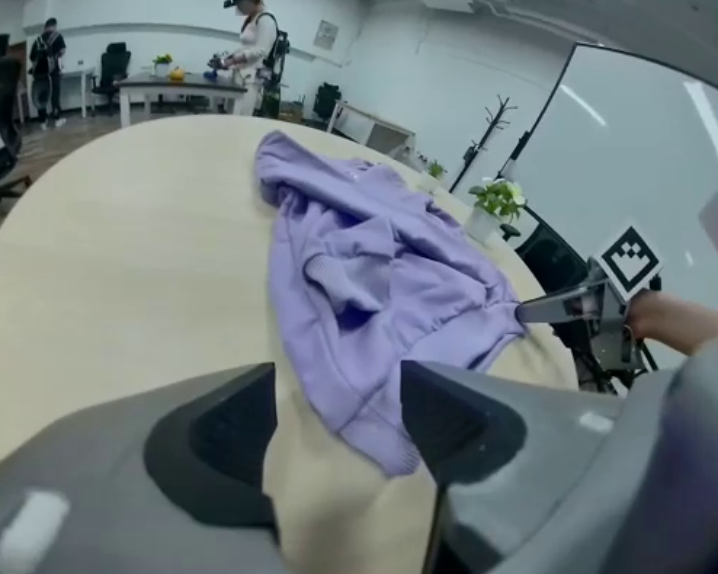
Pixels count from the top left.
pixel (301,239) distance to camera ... 0.19 metres
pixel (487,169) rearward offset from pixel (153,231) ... 2.23 metres
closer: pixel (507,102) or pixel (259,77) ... Pixel (259,77)
